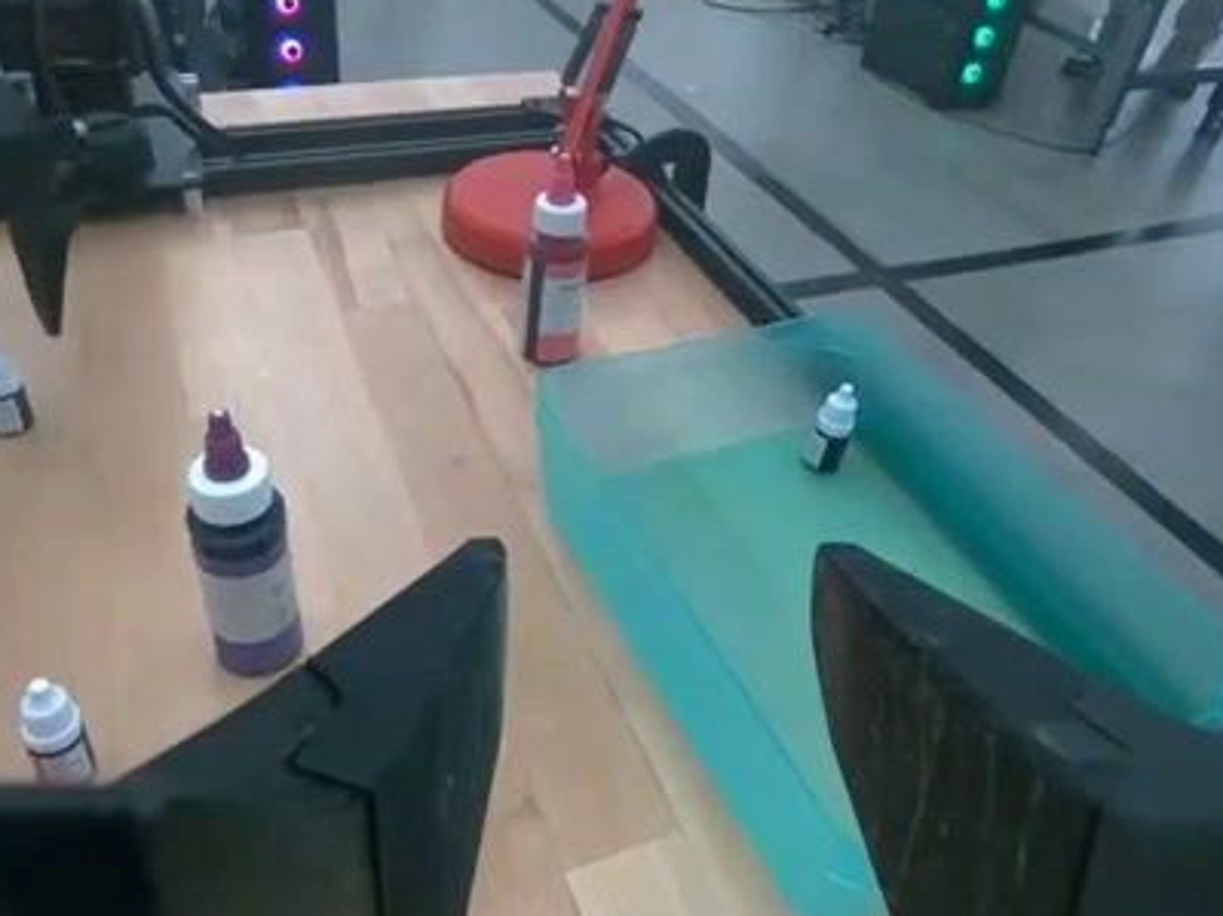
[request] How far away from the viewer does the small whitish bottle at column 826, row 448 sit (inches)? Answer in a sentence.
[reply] In camera coordinates, the small whitish bottle at column 826, row 448 has a depth of 20.0 inches.
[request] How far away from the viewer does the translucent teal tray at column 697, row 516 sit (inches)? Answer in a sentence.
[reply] In camera coordinates, the translucent teal tray at column 697, row 516 has a depth of 19.1 inches.
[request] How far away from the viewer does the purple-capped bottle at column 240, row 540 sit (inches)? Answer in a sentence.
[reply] In camera coordinates, the purple-capped bottle at column 240, row 540 has a depth of 13.8 inches.
